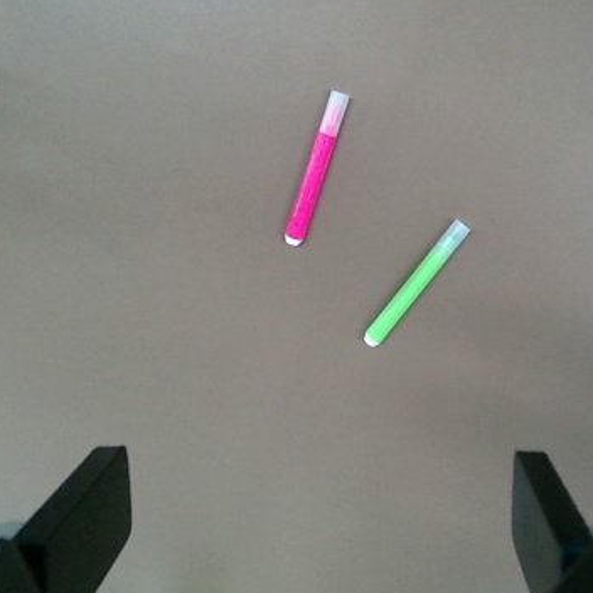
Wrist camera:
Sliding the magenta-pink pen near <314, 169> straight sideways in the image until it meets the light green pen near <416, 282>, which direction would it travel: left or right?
right
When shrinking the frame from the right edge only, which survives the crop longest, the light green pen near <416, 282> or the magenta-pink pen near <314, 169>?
the magenta-pink pen
